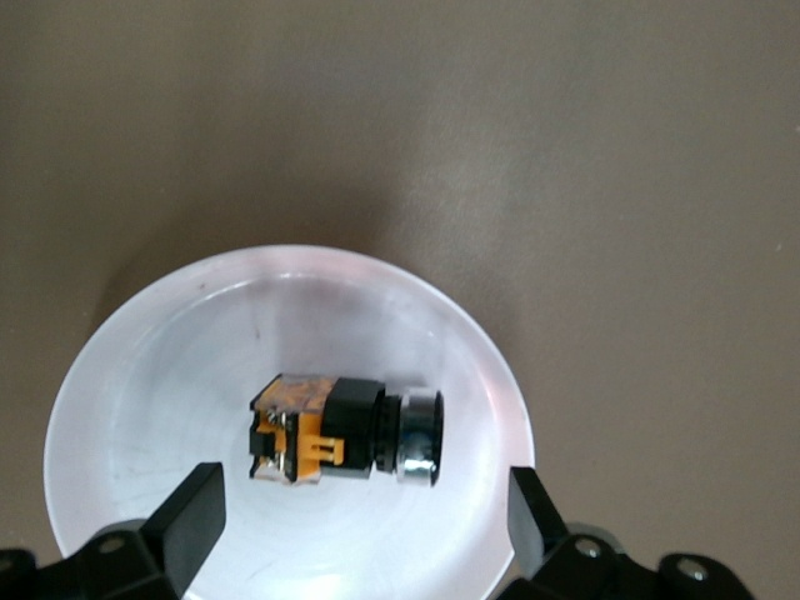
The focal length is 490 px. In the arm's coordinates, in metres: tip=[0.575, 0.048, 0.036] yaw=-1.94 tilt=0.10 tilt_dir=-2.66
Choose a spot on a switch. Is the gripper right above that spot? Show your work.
Switch: pixel (338, 433)
Spot straight below the gripper: (370, 470)
Gap right in the image ≈ -0.011 m
Gap up in the image ≈ 0.015 m
Image right, in the arm's axes = (cos(yaw), sin(yaw)) = (cos(-1.94), sin(-1.94)) = (-0.361, -0.933)
Image up, in the arm's axes = (-sin(yaw), cos(yaw)) = (0.933, -0.361)
Move = gap right × image right + gap up × image up = -0.011 × (-0.361, -0.933) + 0.015 × (0.933, -0.361) = (0.018, 0.005) m
Target = tip + move = (0.575, 0.048) + (0.018, 0.005) = (0.593, 0.053) m
Distance to move = √(0.018² + 0.005²) = 0.019 m
Lined up (within 0.02 m)? 0.019 < 0.02, so yes
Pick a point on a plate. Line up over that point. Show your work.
Plate: pixel (174, 361)
Spot straight below the gripper: (370, 470)
Gap right in the image ≈ -0.074 m
Gap up in the image ≈ 0.034 m
Image right, in the arm's axes = (cos(yaw), sin(yaw)) = (cos(-1.94), sin(-1.94)) = (-0.361, -0.933)
Image up, in the arm's axes = (-sin(yaw), cos(yaw)) = (0.933, -0.361)
Move = gap right × image right + gap up × image up = -0.074 × (-0.361, -0.933) + 0.034 × (0.933, -0.361) = (0.058, 0.057) m
Target = tip + move = (0.575, 0.048) + (0.058, 0.057) = (0.633, 0.105) m
Distance to move = √(0.058² + 0.057²) = 0.081 m
Lined up to begin with (within 0.02 m)? 0.081 ≥ 0.02, so no
